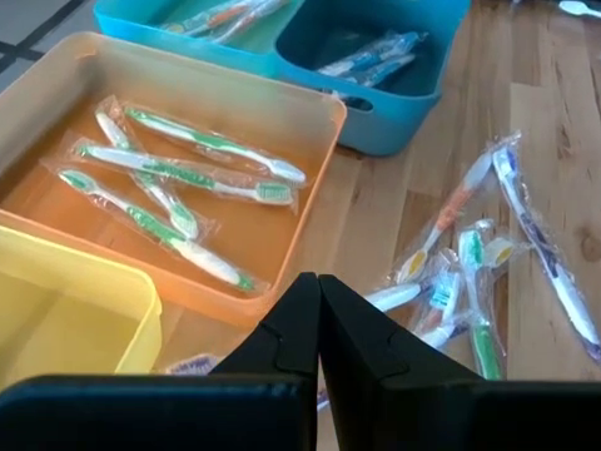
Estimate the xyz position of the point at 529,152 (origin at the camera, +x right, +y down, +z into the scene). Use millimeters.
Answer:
(217, -70, 397)

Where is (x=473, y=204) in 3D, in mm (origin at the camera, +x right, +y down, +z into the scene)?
(146, -17, 351)

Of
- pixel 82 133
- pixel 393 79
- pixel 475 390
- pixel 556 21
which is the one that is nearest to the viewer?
pixel 475 390

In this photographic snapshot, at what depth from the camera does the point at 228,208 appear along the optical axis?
0.330 metres

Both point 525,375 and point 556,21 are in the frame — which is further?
point 556,21

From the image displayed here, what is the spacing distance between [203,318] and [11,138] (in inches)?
8.64

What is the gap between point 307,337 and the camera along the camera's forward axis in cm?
7.0

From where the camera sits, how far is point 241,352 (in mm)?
64

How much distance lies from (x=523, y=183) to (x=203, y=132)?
292mm

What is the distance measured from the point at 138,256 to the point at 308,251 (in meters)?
0.129

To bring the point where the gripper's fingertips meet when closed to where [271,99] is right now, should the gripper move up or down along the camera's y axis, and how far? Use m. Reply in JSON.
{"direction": "up", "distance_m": 0.126}

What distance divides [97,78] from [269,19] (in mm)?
219

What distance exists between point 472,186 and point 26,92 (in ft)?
1.260

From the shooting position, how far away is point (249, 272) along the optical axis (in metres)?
0.299

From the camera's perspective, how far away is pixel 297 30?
14.72 inches

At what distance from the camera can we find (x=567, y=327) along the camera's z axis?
11.65 inches

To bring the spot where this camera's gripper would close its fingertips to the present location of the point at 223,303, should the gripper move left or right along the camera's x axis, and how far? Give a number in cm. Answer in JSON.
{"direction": "left", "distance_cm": 5.2}

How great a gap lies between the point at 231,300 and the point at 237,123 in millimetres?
193

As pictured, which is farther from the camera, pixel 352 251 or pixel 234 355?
pixel 352 251

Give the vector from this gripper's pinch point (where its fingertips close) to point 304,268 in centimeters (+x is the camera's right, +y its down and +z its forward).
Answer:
(-0.1, 1.3, 19.7)

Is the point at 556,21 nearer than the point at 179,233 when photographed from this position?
No

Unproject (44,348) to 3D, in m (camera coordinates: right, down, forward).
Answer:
(-0.168, 0.081, 0.255)

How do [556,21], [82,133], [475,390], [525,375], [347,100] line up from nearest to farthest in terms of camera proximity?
[475,390] < [525,375] < [347,100] < [82,133] < [556,21]

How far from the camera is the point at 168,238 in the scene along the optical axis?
0.301 m

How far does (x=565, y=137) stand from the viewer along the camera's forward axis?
1.350ft

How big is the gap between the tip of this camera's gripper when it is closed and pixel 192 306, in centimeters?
18.4

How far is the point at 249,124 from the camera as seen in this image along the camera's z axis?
0.369m
